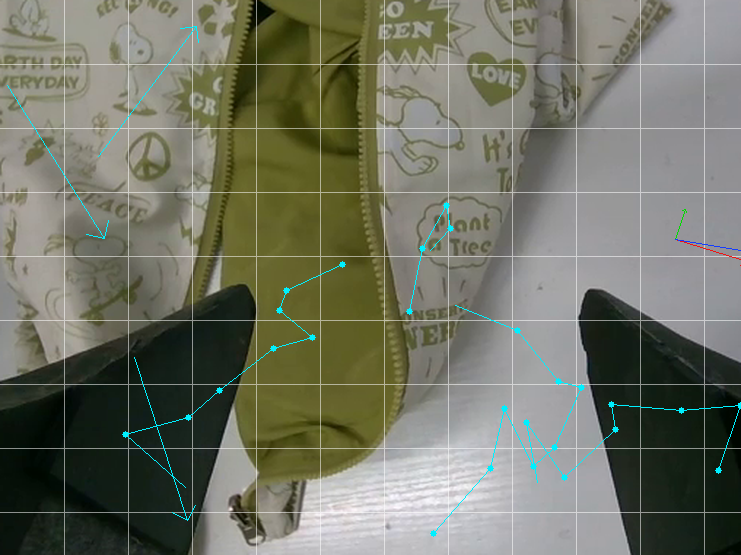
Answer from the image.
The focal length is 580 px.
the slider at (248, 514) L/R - left
